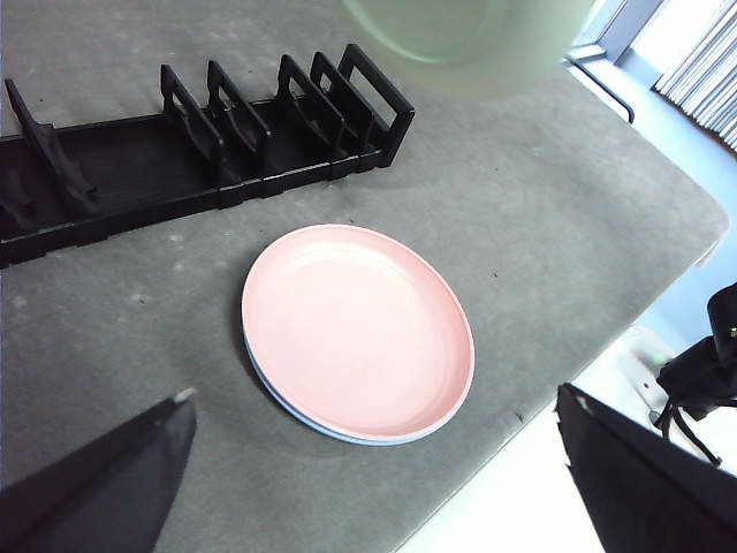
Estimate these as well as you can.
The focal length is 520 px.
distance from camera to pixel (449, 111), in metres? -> 0.739 m
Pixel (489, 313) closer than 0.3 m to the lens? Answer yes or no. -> no
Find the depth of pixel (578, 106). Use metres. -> 0.892 m
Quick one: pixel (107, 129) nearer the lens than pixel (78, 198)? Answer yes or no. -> no
